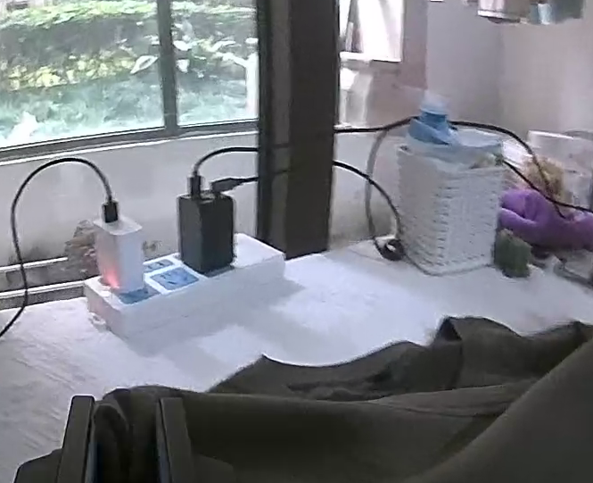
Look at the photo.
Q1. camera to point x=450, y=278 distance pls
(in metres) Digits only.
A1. 0.575

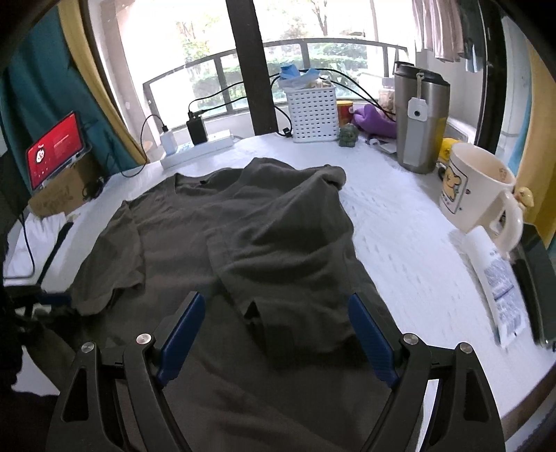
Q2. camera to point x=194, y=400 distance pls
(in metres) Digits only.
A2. 0.123

